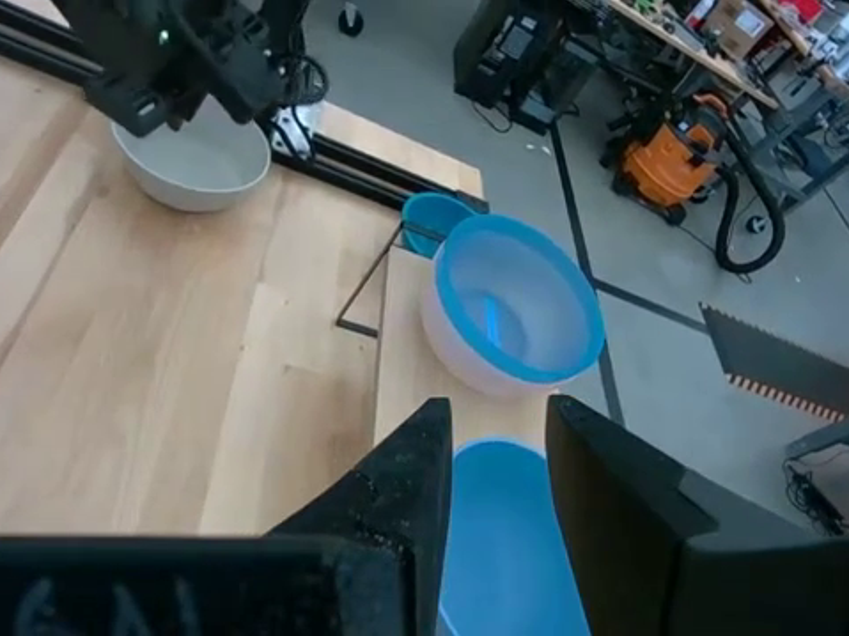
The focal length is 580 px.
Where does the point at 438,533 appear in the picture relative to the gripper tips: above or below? below
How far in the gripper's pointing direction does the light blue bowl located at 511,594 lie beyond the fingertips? approximately 0.209 meters
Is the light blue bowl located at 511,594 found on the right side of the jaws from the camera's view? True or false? true
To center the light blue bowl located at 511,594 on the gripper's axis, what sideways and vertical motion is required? right by 0.039 meters; down by 0.261 meters
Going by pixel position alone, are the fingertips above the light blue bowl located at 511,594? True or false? true
